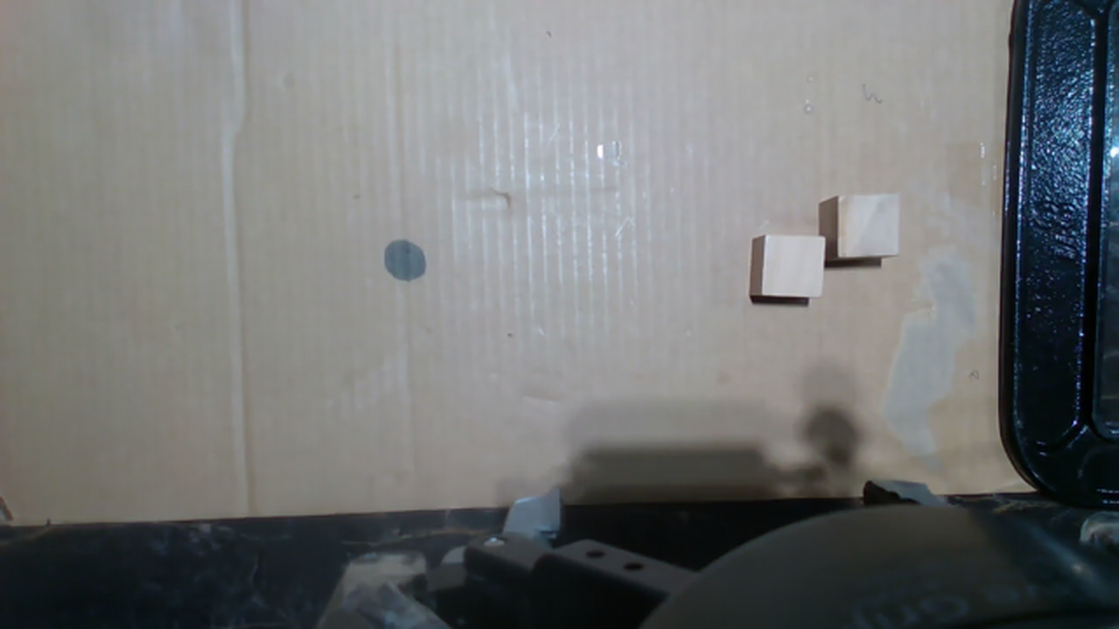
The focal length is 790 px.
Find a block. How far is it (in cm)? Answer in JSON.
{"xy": [787, 261], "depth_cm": 38.8}
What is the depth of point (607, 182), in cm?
41.6
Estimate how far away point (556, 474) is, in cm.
41.9
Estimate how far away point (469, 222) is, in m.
0.416
